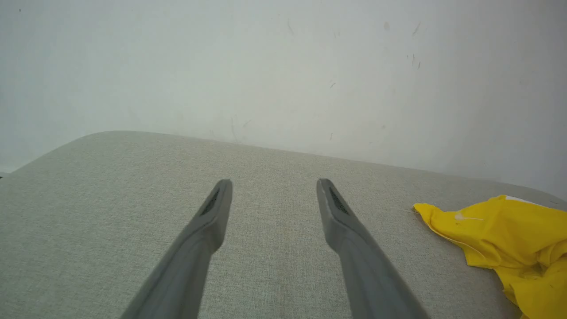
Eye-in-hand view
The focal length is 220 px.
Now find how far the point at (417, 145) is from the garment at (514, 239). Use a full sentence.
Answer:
The vector from the garment at (514, 239) to the point at (417, 145) has a length of 40.2 centimetres.
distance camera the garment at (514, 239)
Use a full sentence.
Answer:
Relative to the camera, the garment at (514, 239) sits at a depth of 20.9 centimetres.
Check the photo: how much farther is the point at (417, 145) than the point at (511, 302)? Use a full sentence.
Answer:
Along the optical axis, the point at (417, 145) is offset behind the point at (511, 302) by 37.8 centimetres.
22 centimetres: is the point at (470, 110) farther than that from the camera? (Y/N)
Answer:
Y.
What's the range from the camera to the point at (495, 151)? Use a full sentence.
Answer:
The distance from the camera to the point at (495, 151) is 56.5 centimetres.
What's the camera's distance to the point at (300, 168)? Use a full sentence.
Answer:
As far as I can tell, the point at (300, 168) is 37.6 centimetres from the camera.
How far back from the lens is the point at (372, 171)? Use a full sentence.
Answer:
Relative to the camera, the point at (372, 171) sits at a depth of 40.9 centimetres.
